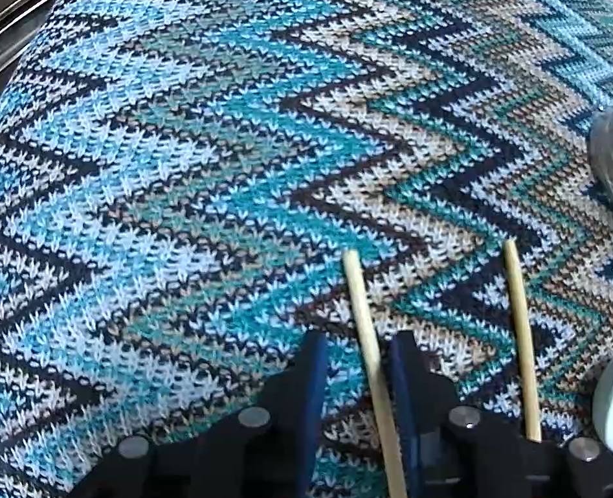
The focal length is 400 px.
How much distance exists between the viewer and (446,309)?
0.135m

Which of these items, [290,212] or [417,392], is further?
[290,212]

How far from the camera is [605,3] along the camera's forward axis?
230 mm

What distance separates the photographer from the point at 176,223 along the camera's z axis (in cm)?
13.0

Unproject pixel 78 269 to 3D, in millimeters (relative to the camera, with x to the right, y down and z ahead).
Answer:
(-78, 7, 119)

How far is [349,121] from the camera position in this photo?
0.493 ft

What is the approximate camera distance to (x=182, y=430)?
112mm

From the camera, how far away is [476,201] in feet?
0.490

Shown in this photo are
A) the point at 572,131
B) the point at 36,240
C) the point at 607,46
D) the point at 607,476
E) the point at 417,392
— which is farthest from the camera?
the point at 607,46

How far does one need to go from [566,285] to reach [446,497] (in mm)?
125

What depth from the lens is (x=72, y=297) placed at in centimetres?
11.6

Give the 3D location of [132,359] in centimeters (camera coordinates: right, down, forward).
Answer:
(-5.6, 3.5, 11.6)

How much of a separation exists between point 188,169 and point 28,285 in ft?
0.237

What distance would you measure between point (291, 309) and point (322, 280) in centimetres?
1.4

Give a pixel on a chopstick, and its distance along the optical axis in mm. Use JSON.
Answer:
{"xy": [366, 320], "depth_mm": 128}

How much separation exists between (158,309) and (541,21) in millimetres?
273

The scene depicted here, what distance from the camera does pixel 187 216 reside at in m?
0.131

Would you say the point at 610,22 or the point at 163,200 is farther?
the point at 610,22
